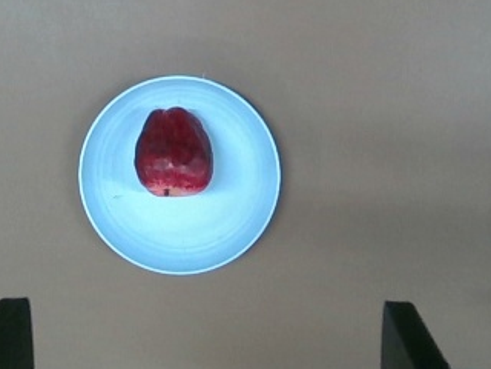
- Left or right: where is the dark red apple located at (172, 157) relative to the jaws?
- left
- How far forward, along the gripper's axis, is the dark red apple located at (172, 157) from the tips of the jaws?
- 37.2 centimeters
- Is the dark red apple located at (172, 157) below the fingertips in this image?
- no
